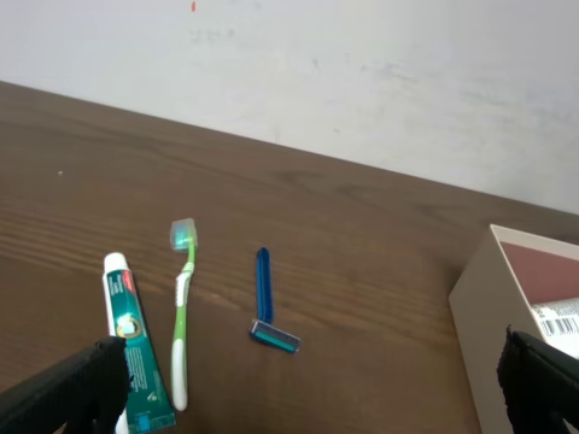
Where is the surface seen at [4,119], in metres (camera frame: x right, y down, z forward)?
(-0.366, -0.125, 0.516)

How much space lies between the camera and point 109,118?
0.580m

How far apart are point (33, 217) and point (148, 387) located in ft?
0.728

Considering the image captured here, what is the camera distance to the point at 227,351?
0.289 metres

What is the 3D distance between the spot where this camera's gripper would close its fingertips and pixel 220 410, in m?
0.186

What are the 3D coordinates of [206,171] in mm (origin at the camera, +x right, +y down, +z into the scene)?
(-104, -57, 502)

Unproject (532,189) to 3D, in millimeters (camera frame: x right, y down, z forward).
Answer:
(390, -44, 608)

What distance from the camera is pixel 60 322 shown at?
28.4 cm

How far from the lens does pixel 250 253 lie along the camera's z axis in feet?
1.267

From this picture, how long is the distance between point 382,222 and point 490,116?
24.5 centimetres

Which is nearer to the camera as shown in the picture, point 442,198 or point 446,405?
point 446,405

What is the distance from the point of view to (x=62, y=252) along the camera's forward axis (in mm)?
341

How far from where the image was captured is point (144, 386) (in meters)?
0.244

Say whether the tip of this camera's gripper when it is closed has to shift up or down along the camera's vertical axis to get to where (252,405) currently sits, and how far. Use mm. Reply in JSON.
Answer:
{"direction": "down", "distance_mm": 90}

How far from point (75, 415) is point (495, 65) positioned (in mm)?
597

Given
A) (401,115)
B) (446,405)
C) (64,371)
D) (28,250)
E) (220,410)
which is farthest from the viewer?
(401,115)

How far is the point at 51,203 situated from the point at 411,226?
400 millimetres

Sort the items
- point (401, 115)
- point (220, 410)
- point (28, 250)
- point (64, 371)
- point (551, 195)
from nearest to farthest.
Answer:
point (64, 371), point (220, 410), point (28, 250), point (401, 115), point (551, 195)

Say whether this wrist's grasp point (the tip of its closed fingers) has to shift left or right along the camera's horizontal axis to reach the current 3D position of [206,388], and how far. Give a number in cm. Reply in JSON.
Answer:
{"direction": "left", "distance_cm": 5.8}

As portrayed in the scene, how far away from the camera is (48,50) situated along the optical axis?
58.3cm

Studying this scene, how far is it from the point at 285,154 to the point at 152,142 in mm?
187

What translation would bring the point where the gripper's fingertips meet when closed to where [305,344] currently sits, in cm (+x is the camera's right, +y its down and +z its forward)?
(1.0, 6.6, 21.1)

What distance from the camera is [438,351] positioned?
1.061 feet

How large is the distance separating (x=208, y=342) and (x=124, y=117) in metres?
0.425

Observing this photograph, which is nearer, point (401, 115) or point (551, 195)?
point (401, 115)

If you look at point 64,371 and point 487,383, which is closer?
point 64,371

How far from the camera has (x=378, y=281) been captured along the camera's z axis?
15.21 inches
